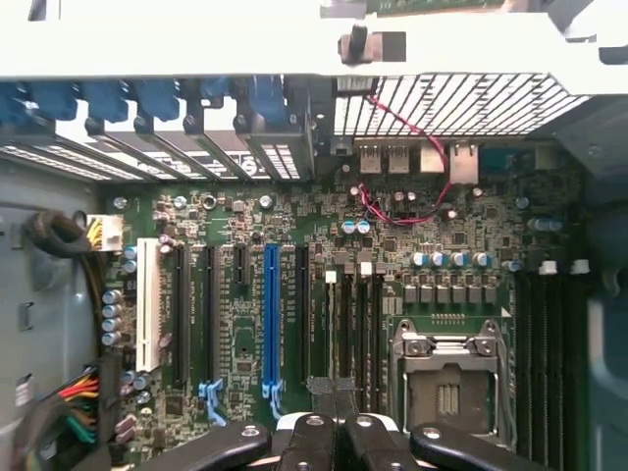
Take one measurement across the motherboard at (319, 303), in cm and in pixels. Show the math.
True size ≈ 27.3 cm
Edge pixels: (103, 312), (514, 295)
Size in pixels = √((514 - 103)² + (312 - 295)²) = 411 px
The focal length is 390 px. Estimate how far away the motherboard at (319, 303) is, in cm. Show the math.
Depth = focal length · true size / size in pixels = 390 · 27.3 / 411 = 25.9 cm
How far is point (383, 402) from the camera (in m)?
0.254
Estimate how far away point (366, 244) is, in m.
0.259
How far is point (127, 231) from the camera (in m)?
0.264
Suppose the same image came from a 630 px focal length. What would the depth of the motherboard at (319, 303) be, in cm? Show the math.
Depth = focal length · true size / size in pixels = 630 · 27.3 / 411 = 41.8 cm
